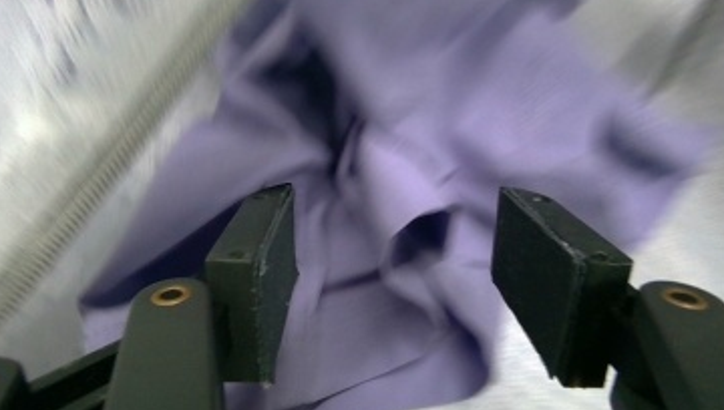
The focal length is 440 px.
Checking: how far is the point at (417, 103) from the point at (680, 27), in inches? Best guess: 5.9 inches.
Depth of the point at (517, 258) from the viewer, in inches? 3.7 inches.
Roughly how far is the point at (517, 258) from the point at (194, 87) in the actual scene, in inches? About 4.2 inches.
From the camera's point of view, is the point at (680, 27) or the point at (11, 35) farther away? It's the point at (680, 27).
How far does the camera sit from the point at (194, 87), in inches? About 5.3 inches from the camera.
What distance separates the point at (314, 99) from the camera, in inches? The camera is 6.2 inches from the point at (314, 99).
Give the depth of the point at (57, 15) relative to the camera. Use inches. 5.6 inches or so.
